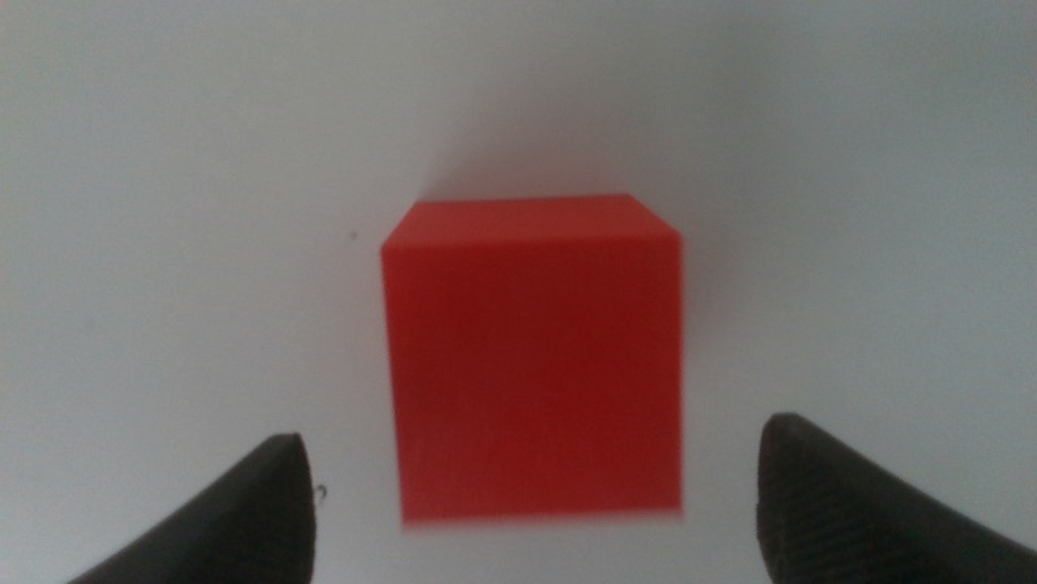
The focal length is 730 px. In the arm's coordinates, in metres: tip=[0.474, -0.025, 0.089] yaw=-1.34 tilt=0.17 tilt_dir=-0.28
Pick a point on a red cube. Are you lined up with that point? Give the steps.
Red cube: at (535, 281)
Going straight down, the gripper lands at: (537, 463)
Offset right in the picture ≈ 0.001 m
Offset up in the picture ≈ 0.032 m
Picture right, in the arm's axes = (cos(yaw), sin(yaw)) = (cos(-1.34), sin(-1.34)) = (0.229, -0.973)
Picture up, in the arm's axes = (-sin(yaw), cos(yaw)) = (0.973, 0.229)
Move = offset right × picture right + offset up × picture up = 0.001 × (0.229, -0.973) + 0.032 × (0.973, 0.229) = (0.031, 0.006) m
New position = tip + move = (0.474, -0.025) + (0.031, 0.006) = (0.505, -0.019) m
Distance to move = √(0.031² + 0.006²) = 0.032 m
Lined up (within 0.02 m)? 0.032 ≥ 0.02, so no
